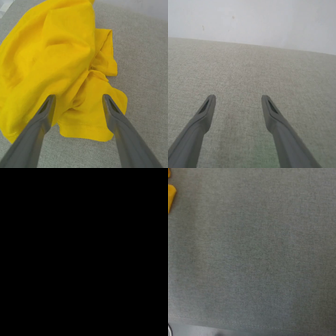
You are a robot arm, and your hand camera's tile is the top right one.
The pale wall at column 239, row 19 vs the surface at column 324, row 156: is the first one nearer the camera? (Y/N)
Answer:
N
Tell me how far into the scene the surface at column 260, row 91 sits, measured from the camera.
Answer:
16.1 cm
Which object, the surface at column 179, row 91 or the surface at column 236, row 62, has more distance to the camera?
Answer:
the surface at column 236, row 62
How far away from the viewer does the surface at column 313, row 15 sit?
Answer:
41.0 cm
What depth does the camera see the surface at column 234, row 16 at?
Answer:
41.9 cm
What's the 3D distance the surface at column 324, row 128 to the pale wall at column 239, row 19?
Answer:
42.8 cm
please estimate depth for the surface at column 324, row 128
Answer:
13.4 cm
